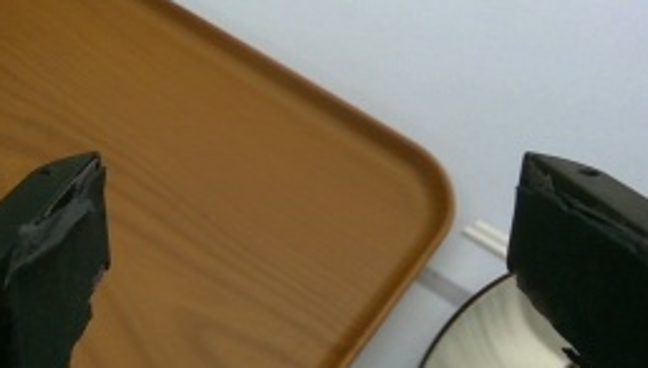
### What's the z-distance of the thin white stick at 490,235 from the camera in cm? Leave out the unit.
24.6

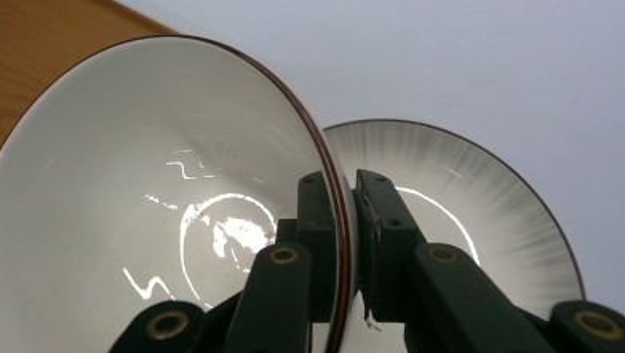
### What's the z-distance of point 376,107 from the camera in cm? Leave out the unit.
24.2

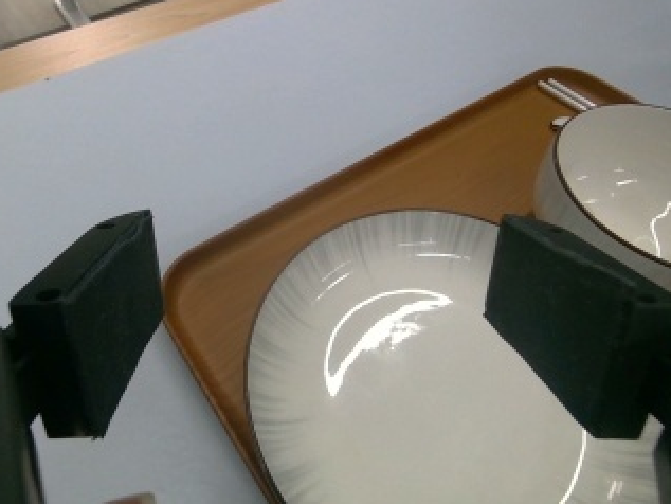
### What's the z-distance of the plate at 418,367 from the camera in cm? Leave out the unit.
23.2

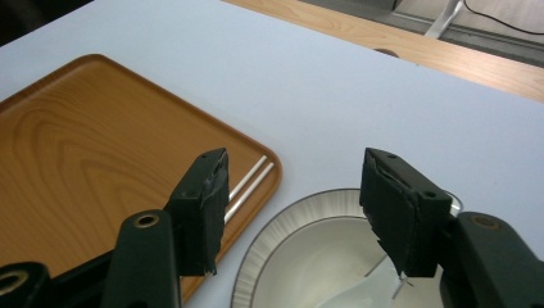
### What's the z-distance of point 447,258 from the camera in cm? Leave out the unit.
6.8

